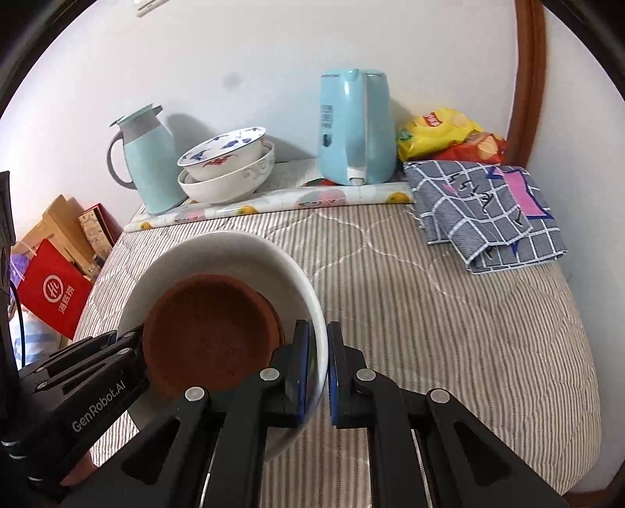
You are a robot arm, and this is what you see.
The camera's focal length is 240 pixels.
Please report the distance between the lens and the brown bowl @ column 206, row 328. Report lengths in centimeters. The depth is 12.2 cm.
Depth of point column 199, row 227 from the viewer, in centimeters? Around 39.4 cm.
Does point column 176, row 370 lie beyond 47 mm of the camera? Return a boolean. true
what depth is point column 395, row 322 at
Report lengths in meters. Somewhere near 0.248 m.
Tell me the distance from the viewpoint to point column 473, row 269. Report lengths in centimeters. Approximately 26.9 cm.
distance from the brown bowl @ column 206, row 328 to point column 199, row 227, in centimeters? ~32.9 cm
